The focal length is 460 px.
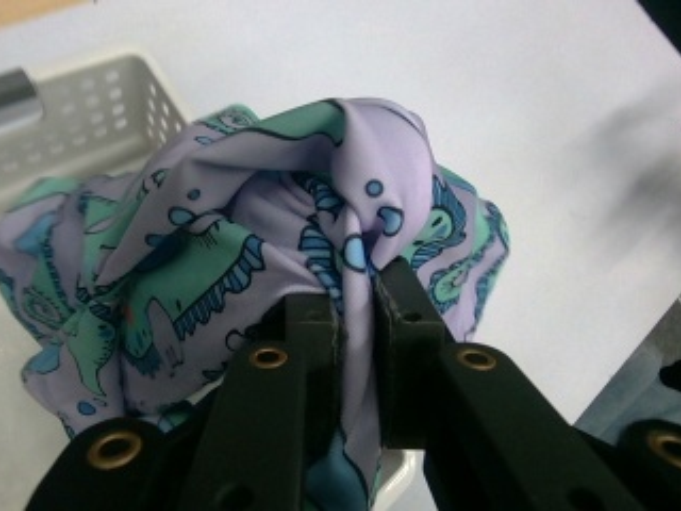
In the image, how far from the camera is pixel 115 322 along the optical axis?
0.491 ft

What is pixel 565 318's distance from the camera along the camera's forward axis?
0.434m

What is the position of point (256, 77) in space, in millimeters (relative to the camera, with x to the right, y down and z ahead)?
(-73, -153, 392)

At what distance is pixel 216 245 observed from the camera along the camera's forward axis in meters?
0.109

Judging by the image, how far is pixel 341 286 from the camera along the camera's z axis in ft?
0.308

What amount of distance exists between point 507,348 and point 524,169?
181mm

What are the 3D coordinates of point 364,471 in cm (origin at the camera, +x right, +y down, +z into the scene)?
(0.4, 4.1, 8.8)

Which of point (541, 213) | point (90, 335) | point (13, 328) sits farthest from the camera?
point (541, 213)

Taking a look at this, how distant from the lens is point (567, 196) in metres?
0.478

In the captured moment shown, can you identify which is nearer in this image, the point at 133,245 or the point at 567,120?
the point at 133,245

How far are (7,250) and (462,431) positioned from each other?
0.178 m

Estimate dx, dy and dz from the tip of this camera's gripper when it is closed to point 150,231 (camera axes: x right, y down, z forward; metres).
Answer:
(-0.050, -0.014, 0.004)

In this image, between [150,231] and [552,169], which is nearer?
[150,231]

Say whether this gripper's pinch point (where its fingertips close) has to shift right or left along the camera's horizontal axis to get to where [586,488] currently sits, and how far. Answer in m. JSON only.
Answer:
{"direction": "right", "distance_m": 0.026}

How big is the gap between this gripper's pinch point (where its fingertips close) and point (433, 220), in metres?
0.042

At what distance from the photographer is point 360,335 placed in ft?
0.293

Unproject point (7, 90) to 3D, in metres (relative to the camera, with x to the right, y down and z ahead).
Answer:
(-0.172, -0.085, 0.224)

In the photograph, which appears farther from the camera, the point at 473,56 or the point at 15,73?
the point at 473,56

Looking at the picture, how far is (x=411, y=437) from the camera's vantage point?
0.083 m

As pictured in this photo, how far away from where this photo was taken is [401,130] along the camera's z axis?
0.104 metres

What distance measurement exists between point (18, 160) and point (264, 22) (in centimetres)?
24.5

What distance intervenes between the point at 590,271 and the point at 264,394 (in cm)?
46.8

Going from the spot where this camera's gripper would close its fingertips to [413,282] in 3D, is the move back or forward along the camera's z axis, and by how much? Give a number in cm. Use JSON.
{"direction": "back", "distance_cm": 2.0}

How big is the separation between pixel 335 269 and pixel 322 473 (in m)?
0.039

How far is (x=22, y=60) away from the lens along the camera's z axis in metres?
0.318

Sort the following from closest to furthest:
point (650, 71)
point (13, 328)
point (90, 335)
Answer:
point (90, 335) → point (13, 328) → point (650, 71)

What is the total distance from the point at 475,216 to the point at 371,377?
0.087 metres
